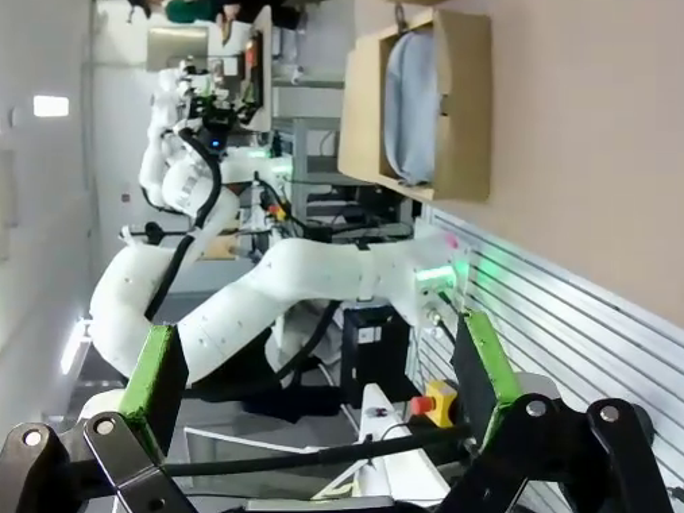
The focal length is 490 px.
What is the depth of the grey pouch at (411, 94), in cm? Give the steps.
Actual size ≈ 20.9 cm
Endpoints: (411, 31), (411, 185)
Apparent size = 185 − 31 = 154 px
Depth = focal length × actual size / apparent size = 490 × 20.9 / 154 = 66.5 cm
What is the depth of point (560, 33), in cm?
45.1
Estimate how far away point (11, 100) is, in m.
3.222
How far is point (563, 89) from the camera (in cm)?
45.8
